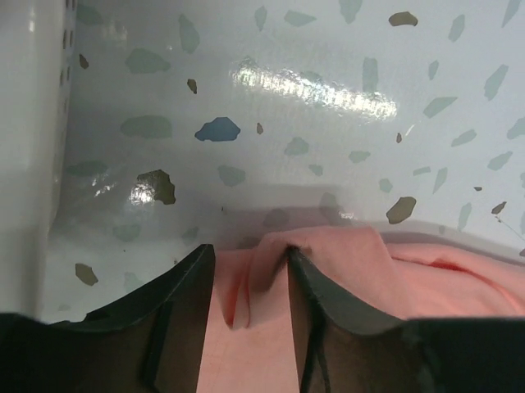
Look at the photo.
> How far is it from the fingertips to the pink cloth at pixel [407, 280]? (Unit: cm) Roughly is fine. Tell me briefly.
10 centimeters from the fingertips.
